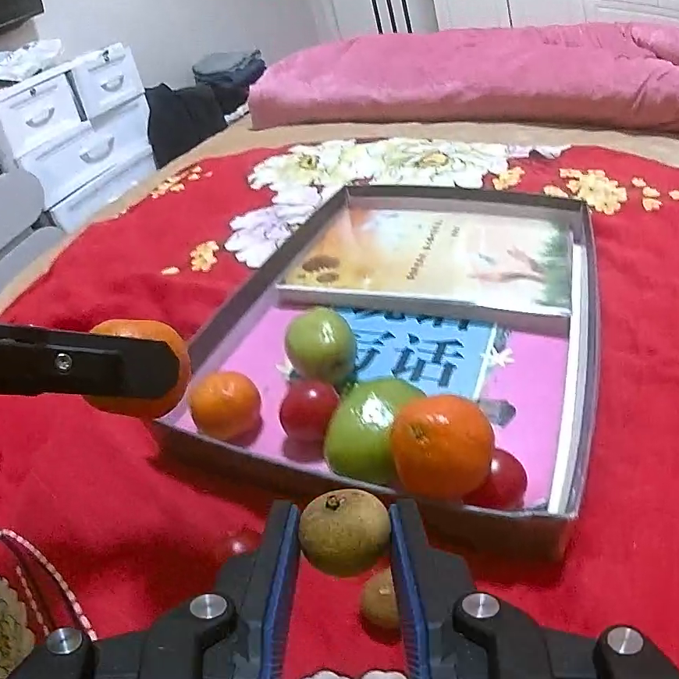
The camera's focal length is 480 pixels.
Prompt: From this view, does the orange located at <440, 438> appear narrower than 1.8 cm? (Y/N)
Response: N.

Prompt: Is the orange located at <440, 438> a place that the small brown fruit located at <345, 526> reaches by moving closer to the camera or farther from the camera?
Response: farther

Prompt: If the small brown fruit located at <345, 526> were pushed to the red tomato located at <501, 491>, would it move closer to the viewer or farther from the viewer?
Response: farther

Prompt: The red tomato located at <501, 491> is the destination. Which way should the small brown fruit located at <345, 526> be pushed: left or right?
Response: right

